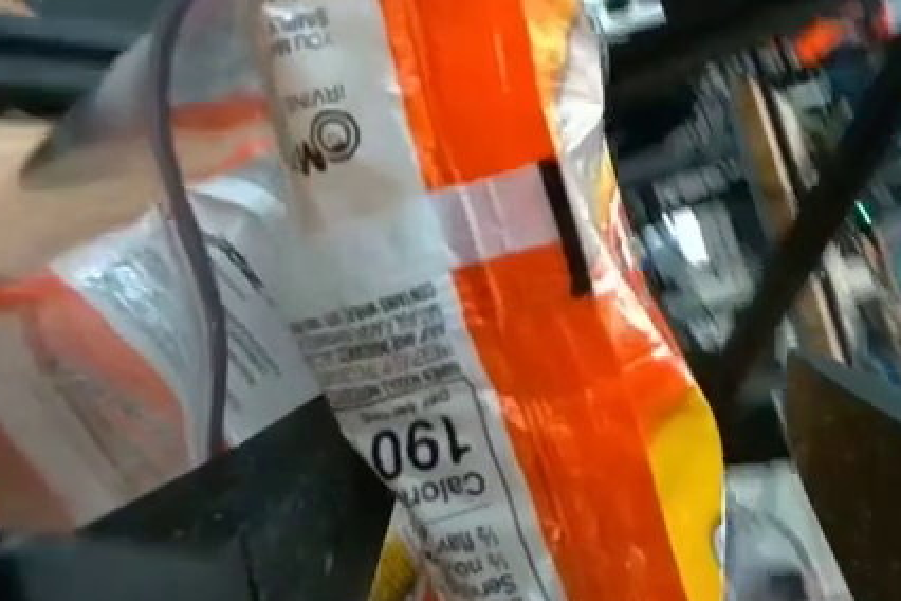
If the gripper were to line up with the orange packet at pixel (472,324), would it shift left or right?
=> Left
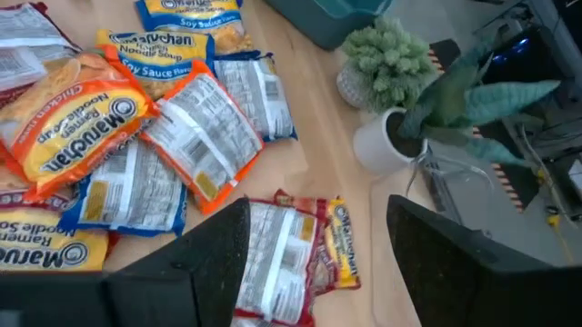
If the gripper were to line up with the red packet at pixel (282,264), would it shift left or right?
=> Left
